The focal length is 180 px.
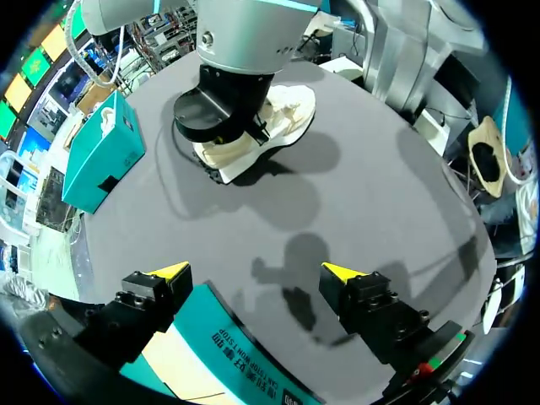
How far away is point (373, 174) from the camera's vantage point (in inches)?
12.10

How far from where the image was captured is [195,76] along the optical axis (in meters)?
0.54

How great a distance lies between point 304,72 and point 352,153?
0.33 m

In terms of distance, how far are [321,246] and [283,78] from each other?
477 millimetres

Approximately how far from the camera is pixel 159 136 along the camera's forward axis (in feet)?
1.43

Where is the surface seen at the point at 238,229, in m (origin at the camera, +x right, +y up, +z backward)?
(-0.046, -0.048, -0.312)

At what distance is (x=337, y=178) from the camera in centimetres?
31.6

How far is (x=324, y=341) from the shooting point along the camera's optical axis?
0.732 feet

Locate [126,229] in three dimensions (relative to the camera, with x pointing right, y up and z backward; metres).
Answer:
(-0.350, -0.071, -0.350)

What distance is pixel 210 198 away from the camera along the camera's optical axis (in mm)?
341

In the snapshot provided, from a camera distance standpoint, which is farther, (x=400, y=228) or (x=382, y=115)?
(x=382, y=115)

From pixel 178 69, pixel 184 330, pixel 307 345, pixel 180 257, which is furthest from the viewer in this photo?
pixel 178 69

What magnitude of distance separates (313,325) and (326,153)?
0.32m

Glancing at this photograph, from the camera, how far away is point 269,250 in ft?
0.96

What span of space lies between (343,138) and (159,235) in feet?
1.47

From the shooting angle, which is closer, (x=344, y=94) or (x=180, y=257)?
(x=180, y=257)

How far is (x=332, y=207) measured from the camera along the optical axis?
0.986 feet

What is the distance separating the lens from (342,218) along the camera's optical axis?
0.29 m

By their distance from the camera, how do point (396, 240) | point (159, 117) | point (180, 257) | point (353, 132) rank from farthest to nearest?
point (159, 117), point (353, 132), point (180, 257), point (396, 240)

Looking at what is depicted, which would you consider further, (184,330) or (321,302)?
(321,302)

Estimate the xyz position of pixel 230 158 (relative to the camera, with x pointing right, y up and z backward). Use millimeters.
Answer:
(-58, 76, -300)

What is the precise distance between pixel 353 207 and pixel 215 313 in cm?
29.4

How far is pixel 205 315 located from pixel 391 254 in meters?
0.32
